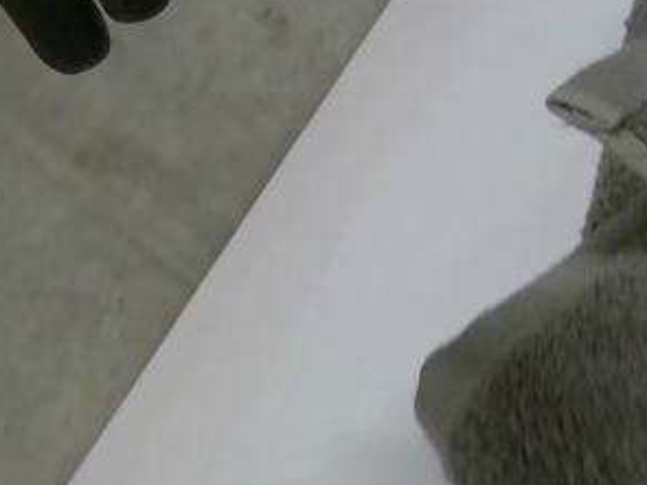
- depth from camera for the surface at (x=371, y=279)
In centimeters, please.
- Roughly 42.2 cm
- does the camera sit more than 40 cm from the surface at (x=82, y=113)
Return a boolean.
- True
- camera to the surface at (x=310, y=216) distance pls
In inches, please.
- Roughly 21.5 in
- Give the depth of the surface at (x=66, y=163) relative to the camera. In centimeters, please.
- Roughly 59.0 cm
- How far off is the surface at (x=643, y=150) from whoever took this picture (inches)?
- Roughly 9.6 in
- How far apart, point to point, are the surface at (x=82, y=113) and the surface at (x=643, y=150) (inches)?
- Roughly 17.5 in
